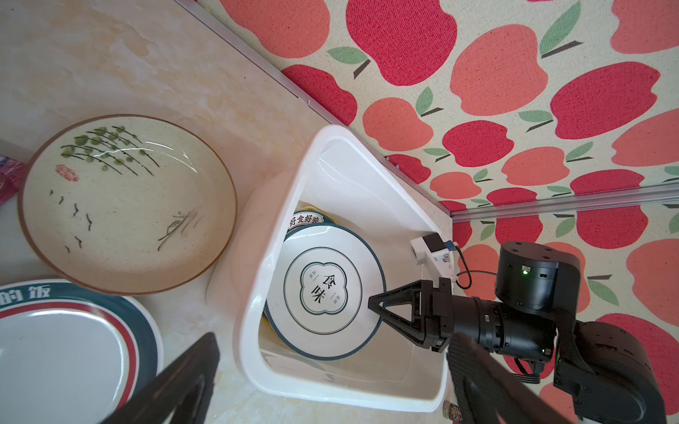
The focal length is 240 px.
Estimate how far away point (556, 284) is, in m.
0.216
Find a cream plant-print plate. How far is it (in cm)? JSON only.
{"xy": [128, 192], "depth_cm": 25.8}
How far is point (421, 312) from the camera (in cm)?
26.2
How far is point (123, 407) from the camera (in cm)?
6.1
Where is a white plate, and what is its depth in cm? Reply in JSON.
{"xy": [329, 274], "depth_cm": 33.0}
